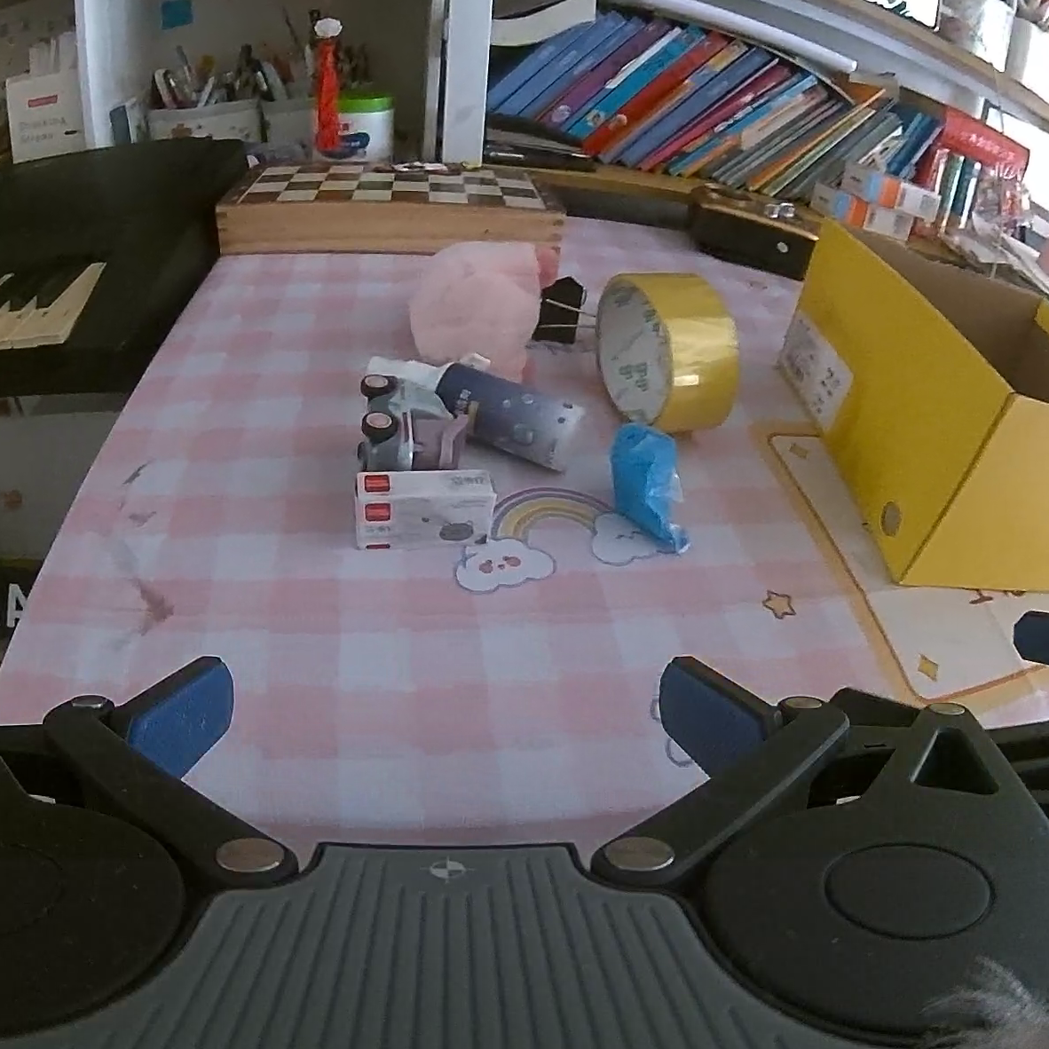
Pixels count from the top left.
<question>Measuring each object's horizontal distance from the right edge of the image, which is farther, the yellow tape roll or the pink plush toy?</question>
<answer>the pink plush toy</answer>
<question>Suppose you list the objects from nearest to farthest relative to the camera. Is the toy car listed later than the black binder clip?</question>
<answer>no</answer>
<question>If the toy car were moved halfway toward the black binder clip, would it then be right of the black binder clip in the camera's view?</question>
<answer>no</answer>
